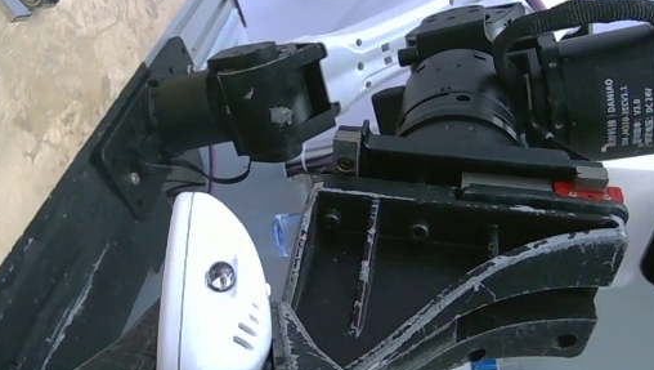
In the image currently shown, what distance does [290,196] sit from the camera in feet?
2.662

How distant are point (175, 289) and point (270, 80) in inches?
12.88

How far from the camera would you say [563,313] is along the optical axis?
0.639ft

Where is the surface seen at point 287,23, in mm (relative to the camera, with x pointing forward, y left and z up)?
(728, 53, 207)

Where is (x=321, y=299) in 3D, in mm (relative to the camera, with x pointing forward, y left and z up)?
(174, 2, -36)

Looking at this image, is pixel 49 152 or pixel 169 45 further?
pixel 169 45

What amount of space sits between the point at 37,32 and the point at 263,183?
0.396 metres

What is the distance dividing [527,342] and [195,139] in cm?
32.1

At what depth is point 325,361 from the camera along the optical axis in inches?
3.91

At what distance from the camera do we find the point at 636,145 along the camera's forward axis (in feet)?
0.822

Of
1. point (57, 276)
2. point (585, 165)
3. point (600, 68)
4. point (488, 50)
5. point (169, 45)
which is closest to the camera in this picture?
point (585, 165)

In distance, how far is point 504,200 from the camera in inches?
7.32

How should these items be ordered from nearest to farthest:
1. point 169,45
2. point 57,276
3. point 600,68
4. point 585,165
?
1. point 585,165
2. point 600,68
3. point 57,276
4. point 169,45

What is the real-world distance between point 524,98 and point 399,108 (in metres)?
0.055

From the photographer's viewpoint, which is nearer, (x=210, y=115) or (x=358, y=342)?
(x=358, y=342)

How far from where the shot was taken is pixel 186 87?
1.435ft

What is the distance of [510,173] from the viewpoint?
0.638 feet

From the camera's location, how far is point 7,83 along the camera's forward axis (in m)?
0.310

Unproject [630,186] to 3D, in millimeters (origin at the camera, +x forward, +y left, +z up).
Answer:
(195, -99, -1)

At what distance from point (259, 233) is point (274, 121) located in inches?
11.07

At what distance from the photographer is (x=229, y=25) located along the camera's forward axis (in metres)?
0.679

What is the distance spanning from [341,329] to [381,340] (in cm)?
1.2

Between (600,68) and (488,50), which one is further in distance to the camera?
(488,50)
